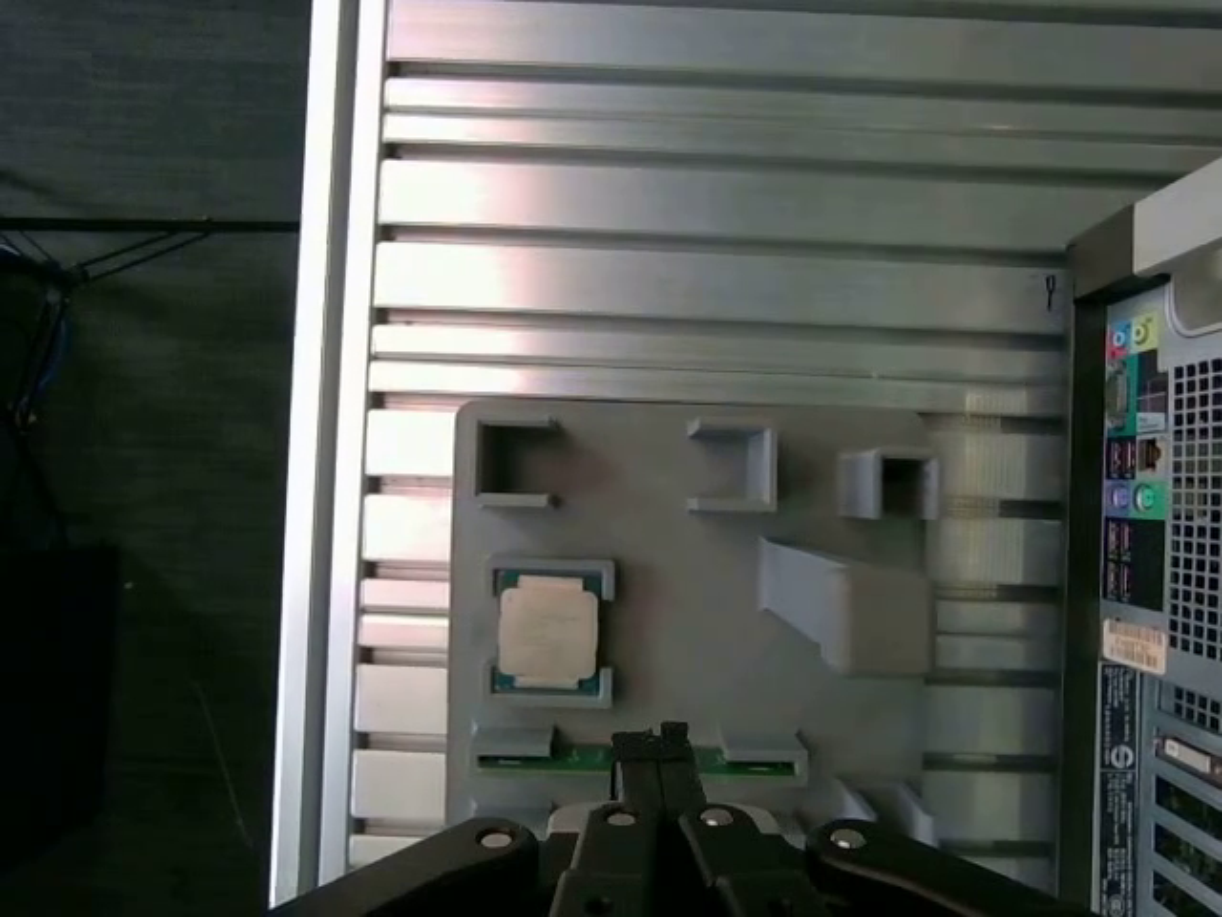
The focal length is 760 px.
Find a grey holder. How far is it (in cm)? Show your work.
Position in the image: (863, 612)
Edges: (831, 664), (854, 562)
Size in the image = sqrt((854 - 831)^2 + (664 - 562)^2) = 105 px
Real size ≈ 2.9 cm
Depth = focal length * real size / size in the image = 760 * 2.9 / 105 = 21.0 cm
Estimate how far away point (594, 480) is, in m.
0.349
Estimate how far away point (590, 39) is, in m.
0.363
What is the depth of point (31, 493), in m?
1.205
